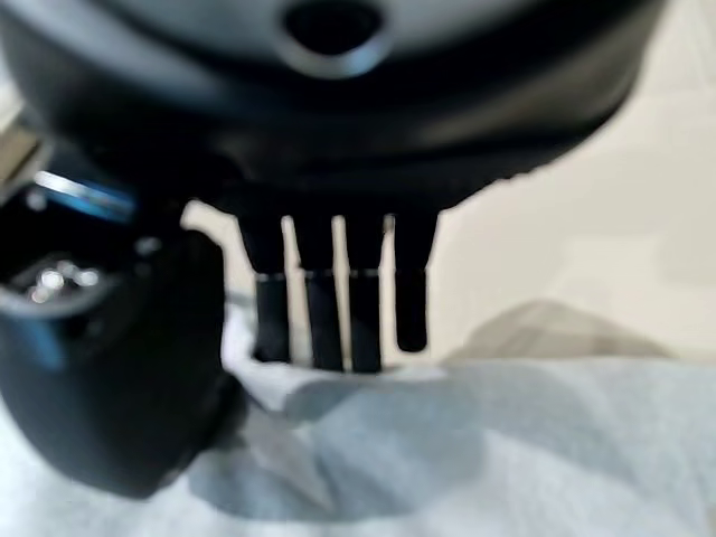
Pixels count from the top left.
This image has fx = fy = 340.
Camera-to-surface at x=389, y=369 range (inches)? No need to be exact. 5 inches.
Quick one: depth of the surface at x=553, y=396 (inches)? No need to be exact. 5 inches.
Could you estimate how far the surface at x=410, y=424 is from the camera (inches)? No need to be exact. 4 inches.
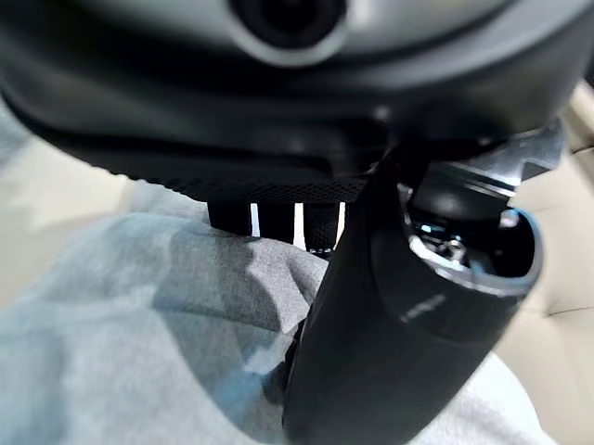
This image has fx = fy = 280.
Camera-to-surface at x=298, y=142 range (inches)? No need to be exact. 2 inches.
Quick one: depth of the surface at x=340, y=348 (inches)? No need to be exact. 3 inches.
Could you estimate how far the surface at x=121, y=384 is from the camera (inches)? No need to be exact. 4 inches.
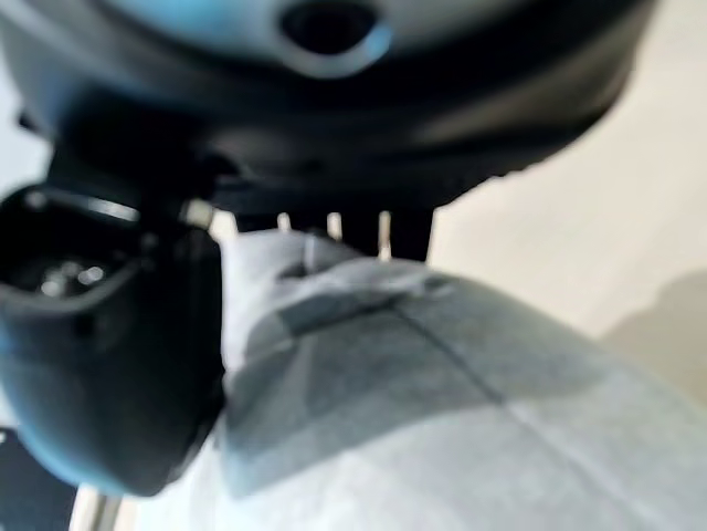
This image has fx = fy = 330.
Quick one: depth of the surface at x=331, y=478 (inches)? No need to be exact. 3 inches.
